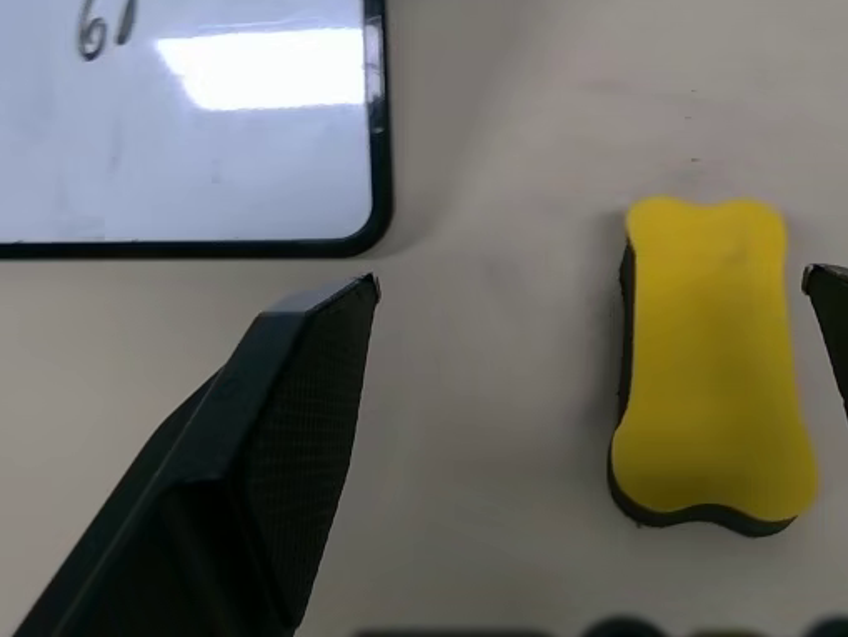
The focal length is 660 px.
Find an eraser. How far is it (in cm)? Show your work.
Pixel: (712, 357)
Opposite edges: (711, 522), (723, 202)
Apparent size = √((723 - 711)² + (522 - 202)²) = 320 px
Actual size ≈ 6.8 cm
Depth = focal length × actual size / apparent size = 660 × 6.8 / 320 = 14.0 cm
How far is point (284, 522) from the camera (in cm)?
6.7
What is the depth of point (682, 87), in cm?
18.5
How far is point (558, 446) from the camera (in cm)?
14.4
